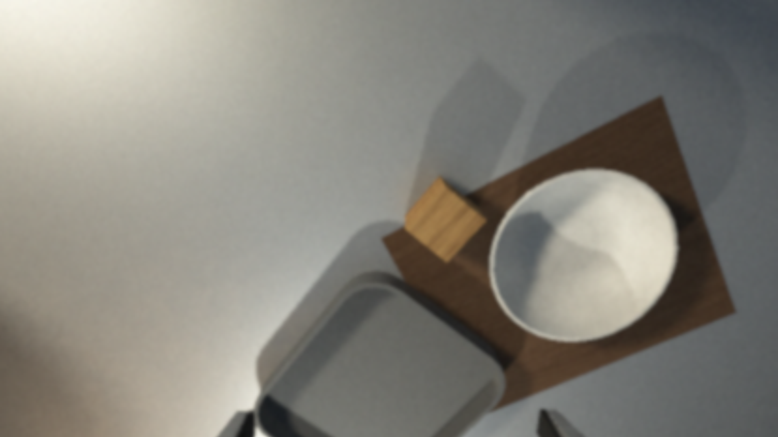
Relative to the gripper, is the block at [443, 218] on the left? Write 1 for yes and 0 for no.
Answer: 0
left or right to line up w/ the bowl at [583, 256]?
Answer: right
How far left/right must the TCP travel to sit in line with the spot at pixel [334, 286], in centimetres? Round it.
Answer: 4 cm left
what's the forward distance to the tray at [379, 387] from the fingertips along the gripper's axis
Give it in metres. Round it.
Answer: about 0.30 m
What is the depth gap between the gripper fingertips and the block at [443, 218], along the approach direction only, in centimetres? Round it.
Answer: about 26 cm
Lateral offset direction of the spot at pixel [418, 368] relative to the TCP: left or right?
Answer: right
